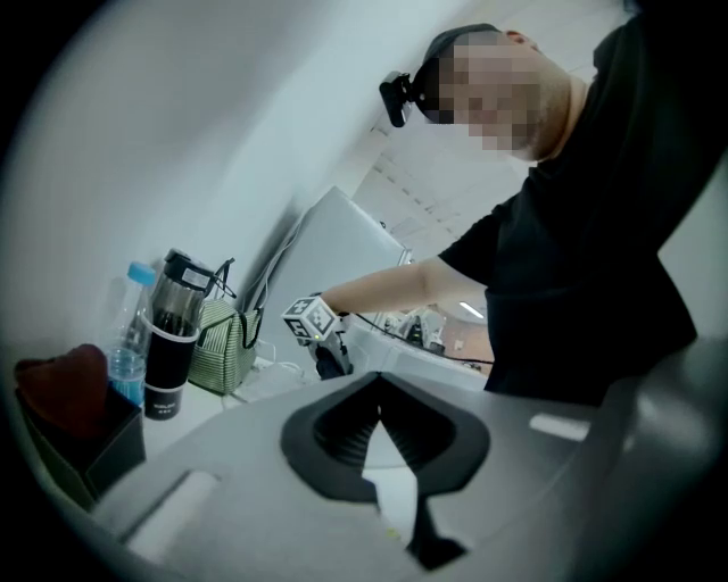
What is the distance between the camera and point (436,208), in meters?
Somewhere near 2.231 m.
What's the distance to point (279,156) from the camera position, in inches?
Approximately 14.2 in.
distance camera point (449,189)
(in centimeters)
Looks like 180.9 cm.
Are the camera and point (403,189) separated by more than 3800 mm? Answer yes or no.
no
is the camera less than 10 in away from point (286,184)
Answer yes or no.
no
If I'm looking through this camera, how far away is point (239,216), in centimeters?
Depth: 34.9 cm.
